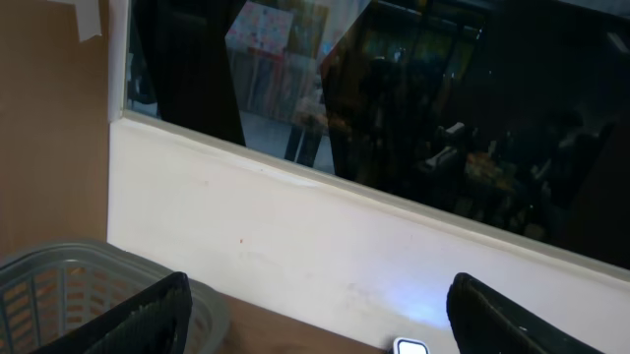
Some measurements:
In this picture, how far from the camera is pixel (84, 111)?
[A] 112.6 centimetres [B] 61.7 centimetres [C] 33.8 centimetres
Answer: [B]
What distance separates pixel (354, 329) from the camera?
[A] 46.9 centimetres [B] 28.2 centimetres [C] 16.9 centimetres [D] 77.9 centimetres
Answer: [D]
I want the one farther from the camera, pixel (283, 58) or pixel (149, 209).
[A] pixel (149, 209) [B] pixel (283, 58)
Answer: [A]
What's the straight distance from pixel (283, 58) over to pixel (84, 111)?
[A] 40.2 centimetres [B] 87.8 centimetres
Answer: [A]
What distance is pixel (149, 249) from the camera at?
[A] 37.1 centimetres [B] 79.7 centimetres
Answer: [B]
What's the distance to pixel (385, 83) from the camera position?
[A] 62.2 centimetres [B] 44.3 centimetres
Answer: [A]
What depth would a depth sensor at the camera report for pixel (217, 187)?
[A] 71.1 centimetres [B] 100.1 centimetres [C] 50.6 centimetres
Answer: [A]
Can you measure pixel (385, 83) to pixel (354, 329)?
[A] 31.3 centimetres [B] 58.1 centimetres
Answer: [B]
